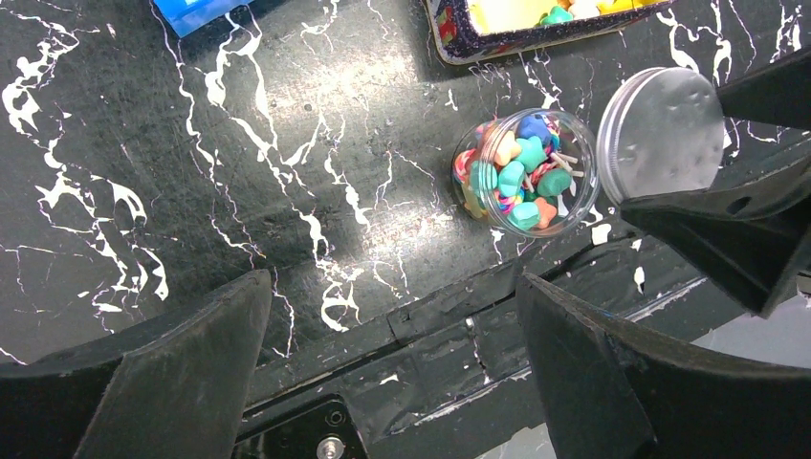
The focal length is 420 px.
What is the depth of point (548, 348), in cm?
11.9
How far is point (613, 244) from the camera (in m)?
0.36
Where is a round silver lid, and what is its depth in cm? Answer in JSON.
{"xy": [660, 136], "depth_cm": 22.4}
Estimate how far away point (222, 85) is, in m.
0.26
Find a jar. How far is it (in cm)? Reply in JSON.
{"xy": [525, 164], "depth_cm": 26.9}
